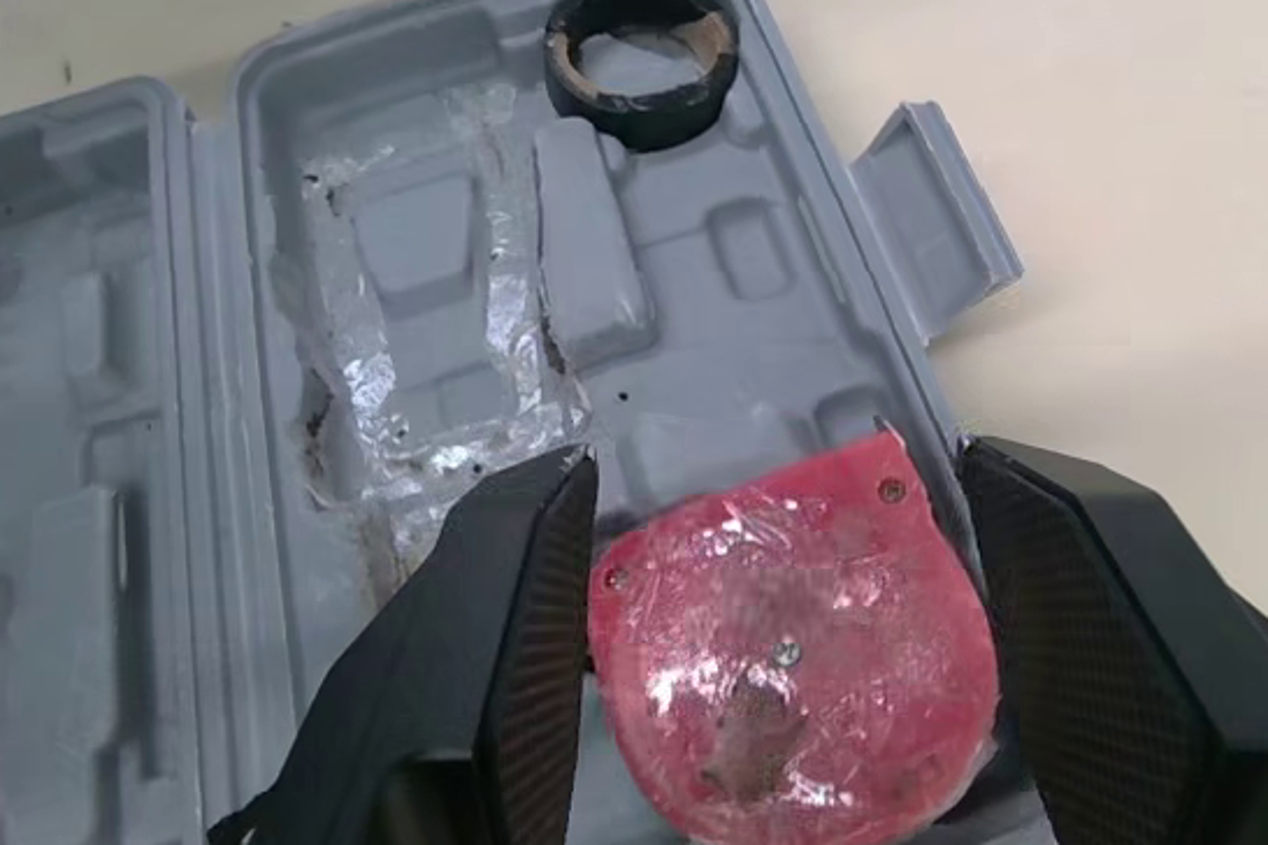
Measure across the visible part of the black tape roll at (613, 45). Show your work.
Real size: about 4.3 cm
Endpoints: (548, 19), (724, 91)
Apparent size = sqrt((724 - 548)^2 + (91 - 19)^2) = 190 px
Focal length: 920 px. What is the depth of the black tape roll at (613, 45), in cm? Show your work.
Depth = focal length * real size / apparent size = 920 * 4.3 / 190 = 20.8 cm
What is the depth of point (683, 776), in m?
0.137
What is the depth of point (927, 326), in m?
0.164
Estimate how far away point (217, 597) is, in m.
0.158
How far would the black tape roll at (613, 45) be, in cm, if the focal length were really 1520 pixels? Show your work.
Depth = focal length * real size / apparent size = 1520 * 4.3 / 190 = 34.4 cm
